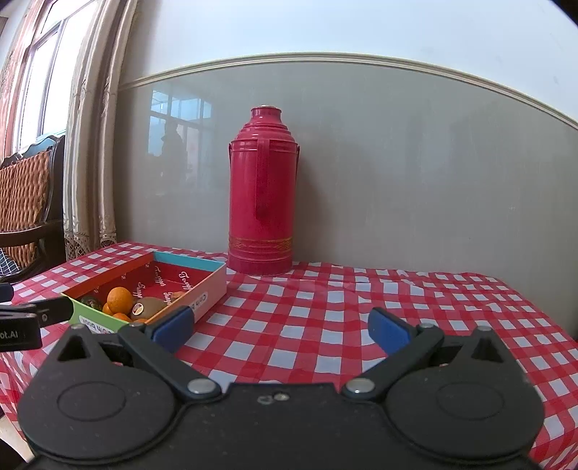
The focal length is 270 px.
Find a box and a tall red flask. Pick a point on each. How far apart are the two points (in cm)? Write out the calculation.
Box: pixel (159, 274), depth ~ 49.4 cm
Tall red flask: pixel (263, 152), depth ~ 46.4 cm
Difference across the image ~ 30.8 cm
Depth difference = 49.4 - 46.4 = 3.0 cm
Total distance = sqrt(difference across the image**2 + depth difference**2) = sqrt(30.8**2 + 3.0**2) = 30.9 cm
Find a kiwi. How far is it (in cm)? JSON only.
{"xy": [145, 307], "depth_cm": 30.9}
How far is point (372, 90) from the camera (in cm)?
56.2
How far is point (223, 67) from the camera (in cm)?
62.1
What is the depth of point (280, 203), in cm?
53.8
